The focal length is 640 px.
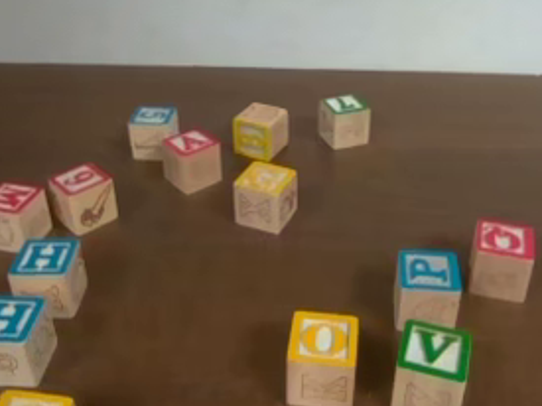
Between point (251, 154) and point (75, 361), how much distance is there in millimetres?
211

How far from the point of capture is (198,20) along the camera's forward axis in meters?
0.60

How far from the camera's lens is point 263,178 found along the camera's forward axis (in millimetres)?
402

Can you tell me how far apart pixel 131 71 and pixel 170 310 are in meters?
0.34

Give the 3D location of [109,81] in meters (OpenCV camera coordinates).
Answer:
(-0.152, -0.115, 0.601)

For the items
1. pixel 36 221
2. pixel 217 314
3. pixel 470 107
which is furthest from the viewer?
pixel 470 107

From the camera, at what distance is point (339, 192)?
444mm

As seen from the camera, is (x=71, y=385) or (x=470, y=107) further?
(x=470, y=107)

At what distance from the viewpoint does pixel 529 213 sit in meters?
0.42

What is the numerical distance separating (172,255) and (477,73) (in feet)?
1.22

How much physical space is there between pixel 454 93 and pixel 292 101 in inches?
5.80

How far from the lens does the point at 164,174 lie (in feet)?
1.53

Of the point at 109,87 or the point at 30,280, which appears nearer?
the point at 30,280

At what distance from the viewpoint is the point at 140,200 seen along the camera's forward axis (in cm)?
44.1

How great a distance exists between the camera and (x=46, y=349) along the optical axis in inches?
12.59

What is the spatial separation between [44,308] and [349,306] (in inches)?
6.15

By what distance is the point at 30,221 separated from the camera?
0.39m

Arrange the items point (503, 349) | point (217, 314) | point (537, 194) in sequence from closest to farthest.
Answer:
point (503, 349), point (217, 314), point (537, 194)

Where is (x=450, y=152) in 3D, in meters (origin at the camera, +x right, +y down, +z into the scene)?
(0.137, -0.039, 0.486)

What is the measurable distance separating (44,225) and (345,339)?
212 mm

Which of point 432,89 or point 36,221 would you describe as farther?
point 432,89

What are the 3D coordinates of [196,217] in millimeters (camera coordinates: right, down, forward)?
(-49, 9, 422)

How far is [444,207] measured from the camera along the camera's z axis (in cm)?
42.7
